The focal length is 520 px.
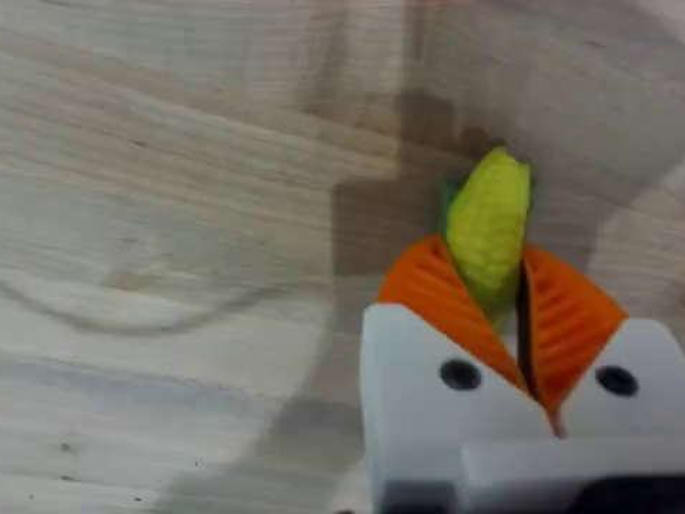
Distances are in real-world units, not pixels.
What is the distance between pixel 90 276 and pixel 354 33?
13.2cm

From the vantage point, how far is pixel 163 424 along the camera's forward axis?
0.23 metres

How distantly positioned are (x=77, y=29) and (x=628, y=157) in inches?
7.58

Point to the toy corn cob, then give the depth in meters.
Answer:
(491, 220), 0.173 meters

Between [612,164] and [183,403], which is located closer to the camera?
[612,164]

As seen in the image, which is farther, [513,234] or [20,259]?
[20,259]

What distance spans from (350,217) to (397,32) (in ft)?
0.21

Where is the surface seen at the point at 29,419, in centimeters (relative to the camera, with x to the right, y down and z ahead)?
(-13.8, 7.1, 23.0)

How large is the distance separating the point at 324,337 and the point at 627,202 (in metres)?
0.13

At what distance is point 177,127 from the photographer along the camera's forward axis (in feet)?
0.58

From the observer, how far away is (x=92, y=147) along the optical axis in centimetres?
18.0

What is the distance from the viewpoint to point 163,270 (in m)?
0.20

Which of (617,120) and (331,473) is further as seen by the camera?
(331,473)

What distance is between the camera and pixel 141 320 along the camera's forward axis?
21.1 centimetres

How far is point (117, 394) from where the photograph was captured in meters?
0.23

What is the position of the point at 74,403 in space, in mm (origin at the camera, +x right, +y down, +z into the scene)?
(-116, 64, 227)

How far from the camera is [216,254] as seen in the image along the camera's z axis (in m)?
0.20

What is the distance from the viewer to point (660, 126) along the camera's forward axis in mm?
185
